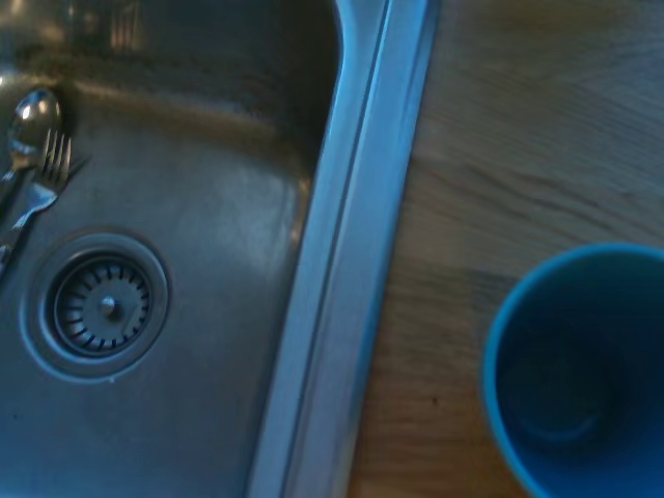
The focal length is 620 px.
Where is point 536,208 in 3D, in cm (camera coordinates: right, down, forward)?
(9.7, -2.2, 30.7)

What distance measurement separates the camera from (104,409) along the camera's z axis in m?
0.481

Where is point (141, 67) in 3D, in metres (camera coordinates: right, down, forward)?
(-0.161, -0.150, 0.508)

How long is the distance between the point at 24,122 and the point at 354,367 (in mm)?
401

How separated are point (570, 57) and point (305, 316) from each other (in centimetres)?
19.2

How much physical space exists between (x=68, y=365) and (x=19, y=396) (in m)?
0.043

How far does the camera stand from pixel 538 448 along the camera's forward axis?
273 mm

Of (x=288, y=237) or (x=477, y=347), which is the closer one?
(x=477, y=347)

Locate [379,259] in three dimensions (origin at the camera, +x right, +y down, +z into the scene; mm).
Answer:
(18, 3, 296)

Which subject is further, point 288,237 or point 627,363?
point 288,237

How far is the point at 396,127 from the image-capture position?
31.1 centimetres

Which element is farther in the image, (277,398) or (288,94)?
(288,94)

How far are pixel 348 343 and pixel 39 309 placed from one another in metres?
0.330

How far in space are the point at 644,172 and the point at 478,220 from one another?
84 millimetres

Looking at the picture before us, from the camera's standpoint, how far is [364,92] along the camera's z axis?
315 mm

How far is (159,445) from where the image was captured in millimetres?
466

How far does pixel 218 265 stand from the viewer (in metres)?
0.504

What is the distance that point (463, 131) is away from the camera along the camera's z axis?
31.9cm

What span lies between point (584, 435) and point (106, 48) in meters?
0.440

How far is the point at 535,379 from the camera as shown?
288 mm

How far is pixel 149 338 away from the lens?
50.1cm
